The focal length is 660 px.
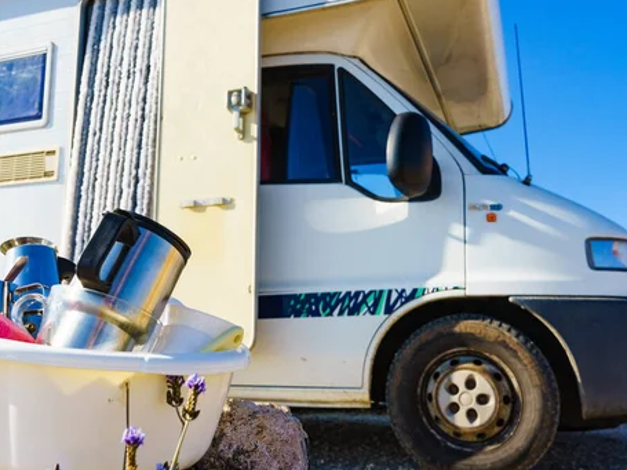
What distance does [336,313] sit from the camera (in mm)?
3354

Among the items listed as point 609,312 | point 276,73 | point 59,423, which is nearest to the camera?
point 59,423

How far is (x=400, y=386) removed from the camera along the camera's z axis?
3210 millimetres

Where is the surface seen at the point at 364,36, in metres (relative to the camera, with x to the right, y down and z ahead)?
(0.28, -1.11, 3.71)

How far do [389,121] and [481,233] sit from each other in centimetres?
78

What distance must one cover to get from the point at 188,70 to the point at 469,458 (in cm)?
244

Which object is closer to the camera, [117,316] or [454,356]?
[117,316]

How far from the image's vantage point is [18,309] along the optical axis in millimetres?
1915

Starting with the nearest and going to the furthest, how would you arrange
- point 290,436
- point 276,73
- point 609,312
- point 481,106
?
1. point 290,436
2. point 609,312
3. point 276,73
4. point 481,106

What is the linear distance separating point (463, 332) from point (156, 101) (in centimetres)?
209

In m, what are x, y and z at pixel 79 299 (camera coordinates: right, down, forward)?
(-0.57, 0.16, 1.59)

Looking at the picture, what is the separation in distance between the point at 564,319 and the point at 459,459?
811 millimetres

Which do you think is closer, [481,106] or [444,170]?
[444,170]

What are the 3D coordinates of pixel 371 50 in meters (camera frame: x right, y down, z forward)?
(0.33, -1.06, 3.82)

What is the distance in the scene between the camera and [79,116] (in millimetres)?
3793

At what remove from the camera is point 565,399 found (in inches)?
135

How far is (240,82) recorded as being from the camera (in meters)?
3.49

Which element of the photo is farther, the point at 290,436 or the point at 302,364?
the point at 302,364

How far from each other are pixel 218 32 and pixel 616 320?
2477 mm

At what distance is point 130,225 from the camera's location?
65.5 inches

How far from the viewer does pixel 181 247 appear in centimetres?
180

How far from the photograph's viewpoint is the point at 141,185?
143 inches

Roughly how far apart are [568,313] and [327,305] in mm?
1136
